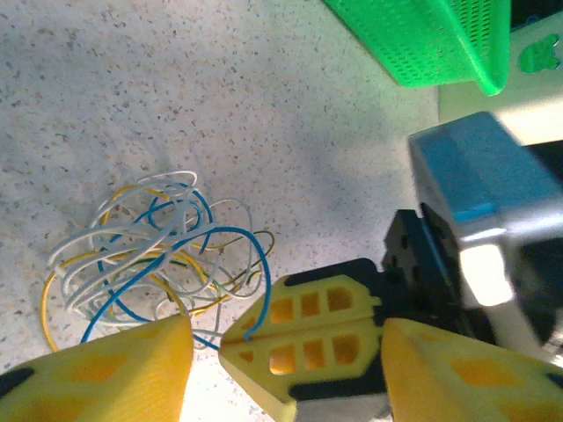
How much reach is still needed along the approach axis to get level with the green basket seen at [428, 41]? Tell me briefly.

27.1 centimeters more.

how far up or down should you move the gripper, in its own frame, to line up on the green basket? Tell me briefly.

About 7.0 centimeters up.

Which way is the green basket from the fingertips, left or right, and how far? Tell me briefly.

About 12.4 centimeters to the right.

